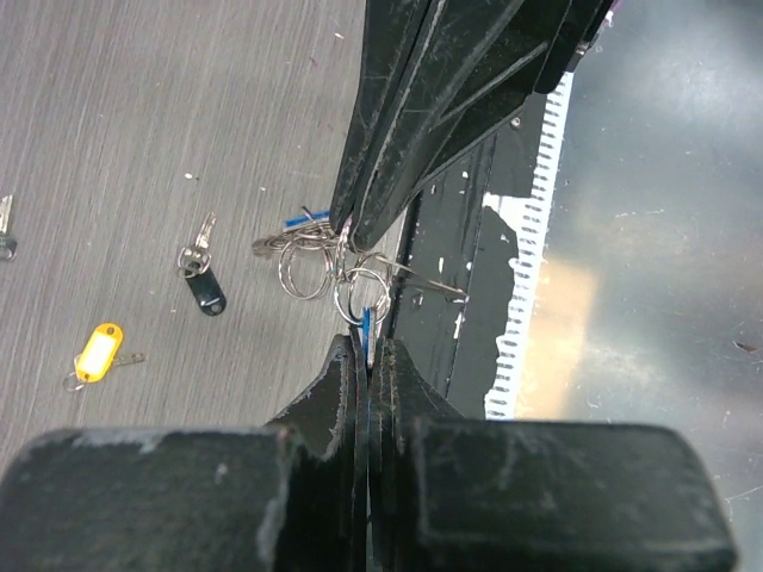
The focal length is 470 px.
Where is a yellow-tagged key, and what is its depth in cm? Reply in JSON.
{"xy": [93, 362], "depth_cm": 36.7}
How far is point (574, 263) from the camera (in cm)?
45.3
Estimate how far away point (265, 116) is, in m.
0.406
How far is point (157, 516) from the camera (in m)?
0.030
